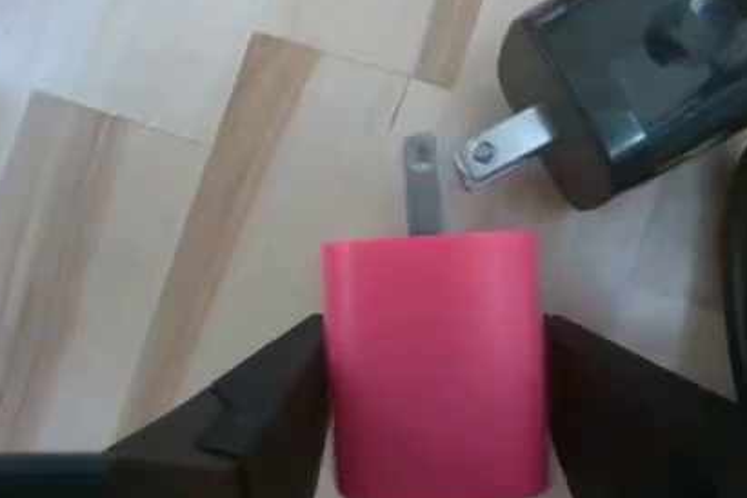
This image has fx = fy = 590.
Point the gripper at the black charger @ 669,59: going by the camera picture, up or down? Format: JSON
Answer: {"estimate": "up"}
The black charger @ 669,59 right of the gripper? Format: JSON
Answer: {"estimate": true}
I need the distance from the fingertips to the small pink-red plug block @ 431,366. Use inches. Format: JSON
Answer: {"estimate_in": 0.9}
